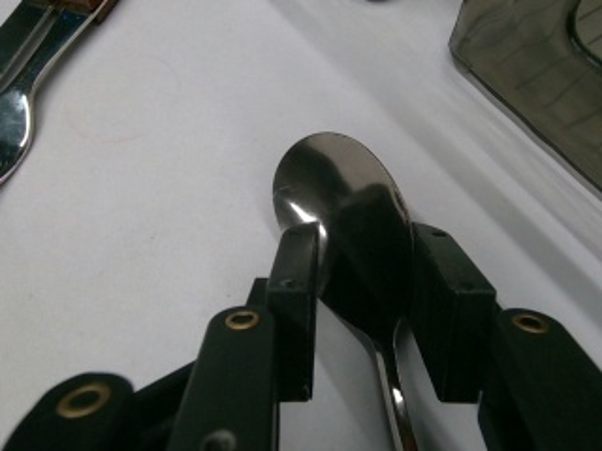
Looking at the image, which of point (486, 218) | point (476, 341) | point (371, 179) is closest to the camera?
point (476, 341)

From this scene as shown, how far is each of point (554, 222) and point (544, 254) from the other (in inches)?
0.43

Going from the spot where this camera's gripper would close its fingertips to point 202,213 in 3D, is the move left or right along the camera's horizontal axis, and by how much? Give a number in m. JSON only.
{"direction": "left", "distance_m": 0.043}

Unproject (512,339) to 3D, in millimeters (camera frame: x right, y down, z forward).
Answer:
(32, 17, 60)

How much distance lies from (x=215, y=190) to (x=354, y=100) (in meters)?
0.055

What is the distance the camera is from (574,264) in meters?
0.107

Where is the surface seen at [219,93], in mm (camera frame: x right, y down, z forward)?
(-28, -45, 141)

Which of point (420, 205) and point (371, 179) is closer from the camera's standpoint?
point (371, 179)

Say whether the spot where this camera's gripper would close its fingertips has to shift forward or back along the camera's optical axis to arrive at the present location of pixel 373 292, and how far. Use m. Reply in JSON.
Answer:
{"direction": "back", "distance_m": 0.029}

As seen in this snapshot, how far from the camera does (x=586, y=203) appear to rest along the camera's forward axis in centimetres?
11.4

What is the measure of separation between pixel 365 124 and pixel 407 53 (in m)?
0.035

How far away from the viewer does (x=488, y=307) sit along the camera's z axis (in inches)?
2.58

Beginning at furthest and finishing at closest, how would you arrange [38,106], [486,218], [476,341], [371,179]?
[38,106]
[486,218]
[371,179]
[476,341]

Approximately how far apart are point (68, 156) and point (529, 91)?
5.63 inches

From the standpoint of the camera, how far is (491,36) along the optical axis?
4.61 inches

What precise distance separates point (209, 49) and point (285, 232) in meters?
0.094

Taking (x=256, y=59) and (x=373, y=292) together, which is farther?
(x=256, y=59)

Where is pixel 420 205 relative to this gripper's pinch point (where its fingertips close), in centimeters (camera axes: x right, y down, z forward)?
(2.0, -1.2, 0.5)

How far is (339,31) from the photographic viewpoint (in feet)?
0.491

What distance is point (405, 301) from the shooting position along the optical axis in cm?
8.4

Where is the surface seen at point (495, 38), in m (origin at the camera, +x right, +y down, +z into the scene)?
(0.057, -0.055, 0.116)

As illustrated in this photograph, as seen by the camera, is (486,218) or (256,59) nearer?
(486,218)

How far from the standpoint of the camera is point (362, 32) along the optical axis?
148 millimetres

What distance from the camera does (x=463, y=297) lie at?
2.57 inches

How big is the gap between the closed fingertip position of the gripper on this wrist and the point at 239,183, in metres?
0.040

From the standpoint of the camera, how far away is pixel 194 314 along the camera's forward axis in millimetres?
109

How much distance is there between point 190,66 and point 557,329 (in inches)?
5.40
